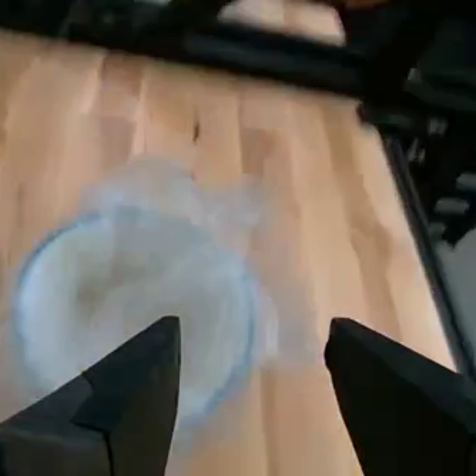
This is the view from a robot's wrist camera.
<question>How far left or right should I steer the arm to line up with the wrapped mug near <131, 305>?</question>
<answer>Roughly 0.063m to the left for the wrapped mug near <131, 305>.</answer>
<question>Tool tip moves 0.091m along its heading. Still short of the wrapped mug near <131, 305> afterwards?</question>
<answer>Yep</answer>
